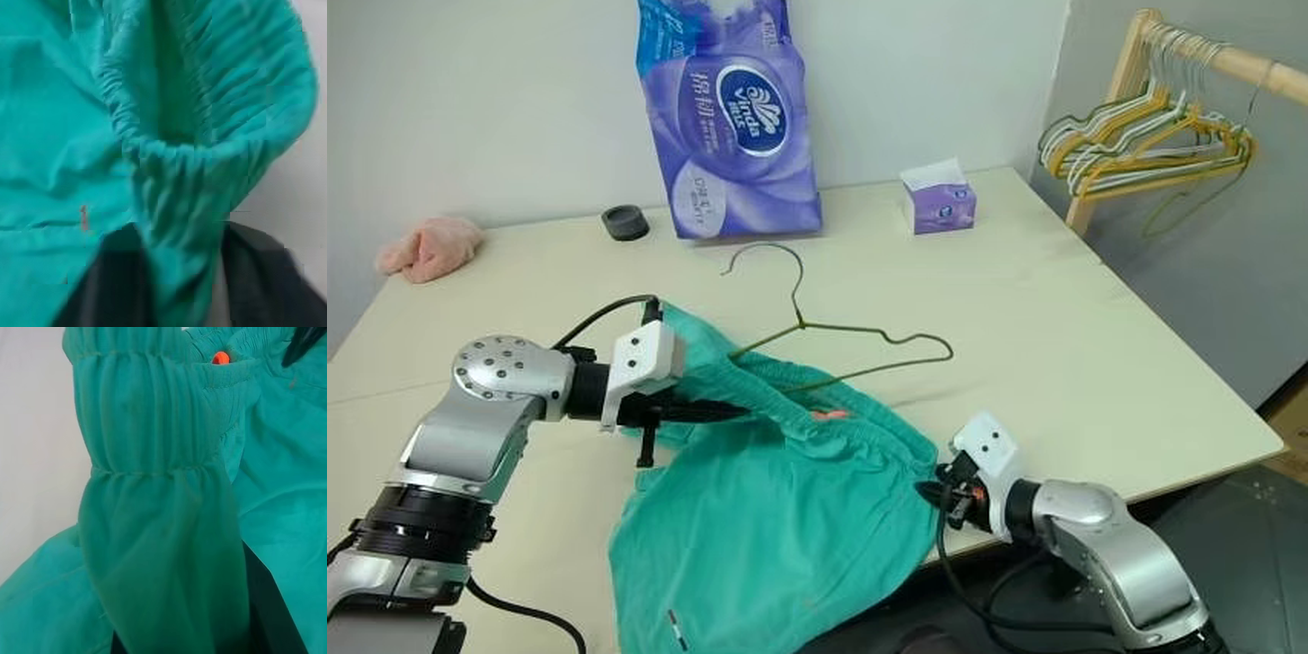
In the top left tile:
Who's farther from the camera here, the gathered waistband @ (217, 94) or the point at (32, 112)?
The point at (32, 112), by depth.
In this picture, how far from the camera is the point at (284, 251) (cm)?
Its depth is about 7.3 centimeters.
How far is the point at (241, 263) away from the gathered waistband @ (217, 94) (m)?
Around 0.037 meters, point to point.
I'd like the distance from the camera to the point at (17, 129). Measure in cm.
Maybe 12.0 centimeters.
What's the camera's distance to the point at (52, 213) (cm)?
It's roughly 10.6 centimeters from the lens.
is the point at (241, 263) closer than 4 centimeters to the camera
No
